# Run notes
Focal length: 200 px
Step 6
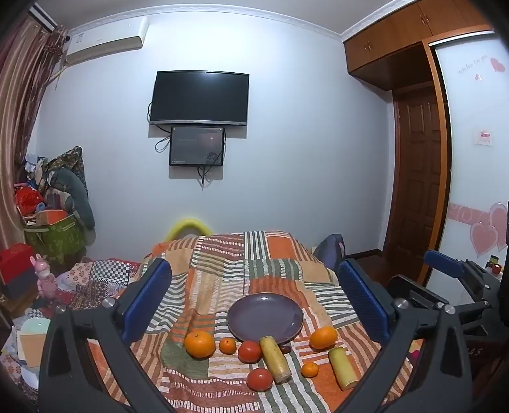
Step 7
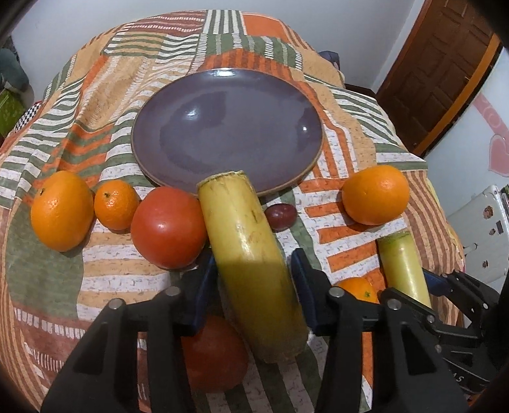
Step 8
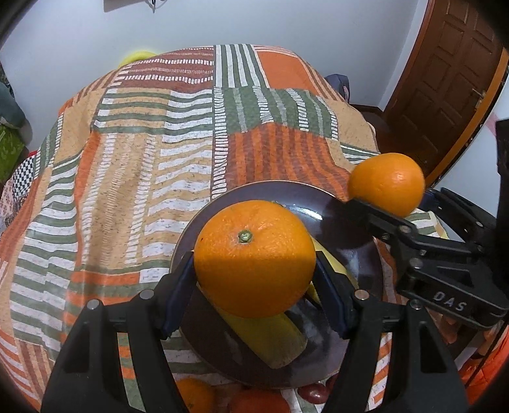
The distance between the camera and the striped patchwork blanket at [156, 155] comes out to 0.24 meters.
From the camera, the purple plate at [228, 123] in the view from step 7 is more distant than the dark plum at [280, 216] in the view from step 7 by 0.05 meters.
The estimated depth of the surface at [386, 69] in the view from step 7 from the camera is 1.33 meters.
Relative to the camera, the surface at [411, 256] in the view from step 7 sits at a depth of 0.13 meters.
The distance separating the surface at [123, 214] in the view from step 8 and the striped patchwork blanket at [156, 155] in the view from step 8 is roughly 0.10 meters.
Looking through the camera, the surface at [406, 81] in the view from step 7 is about 1.20 meters away.
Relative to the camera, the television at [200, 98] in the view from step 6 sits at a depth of 1.27 meters.
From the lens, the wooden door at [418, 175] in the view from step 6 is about 1.55 meters away.
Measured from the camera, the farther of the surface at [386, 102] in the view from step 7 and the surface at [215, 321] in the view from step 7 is the surface at [386, 102] in the view from step 7.
